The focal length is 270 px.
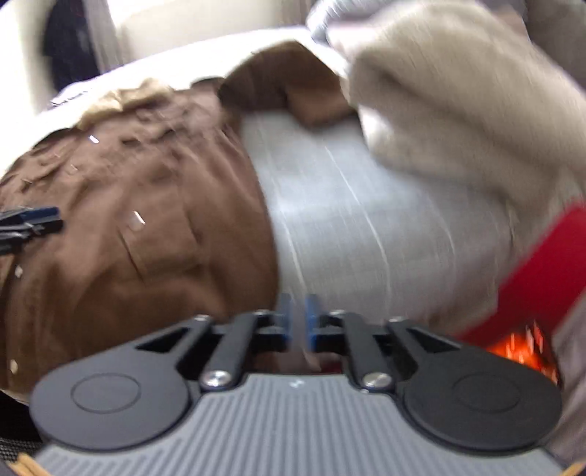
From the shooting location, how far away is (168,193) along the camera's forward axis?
0.236m

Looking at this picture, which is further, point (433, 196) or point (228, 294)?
point (433, 196)

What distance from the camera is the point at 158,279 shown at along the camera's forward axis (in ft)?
0.584

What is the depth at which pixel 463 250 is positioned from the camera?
20.9cm

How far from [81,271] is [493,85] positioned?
0.360 meters

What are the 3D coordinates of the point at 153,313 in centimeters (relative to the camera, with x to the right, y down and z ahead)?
(-10.2, 5.4, 16.9)

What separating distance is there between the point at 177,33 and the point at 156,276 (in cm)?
267.4

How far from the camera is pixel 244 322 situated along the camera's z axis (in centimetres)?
8.6

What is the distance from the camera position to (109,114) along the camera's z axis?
463 millimetres

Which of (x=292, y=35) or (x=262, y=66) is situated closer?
(x=262, y=66)

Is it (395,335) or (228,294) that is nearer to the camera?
(395,335)

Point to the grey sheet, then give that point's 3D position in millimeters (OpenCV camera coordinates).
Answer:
(348,220), at (44, -15, 227)

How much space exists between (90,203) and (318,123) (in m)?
0.299

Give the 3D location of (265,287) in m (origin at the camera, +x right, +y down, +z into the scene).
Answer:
(-0.022, 0.034, 0.187)

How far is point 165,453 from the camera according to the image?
33mm

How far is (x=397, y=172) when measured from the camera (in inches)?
10.64

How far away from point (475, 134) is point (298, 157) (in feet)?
0.621

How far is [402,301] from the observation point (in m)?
0.200
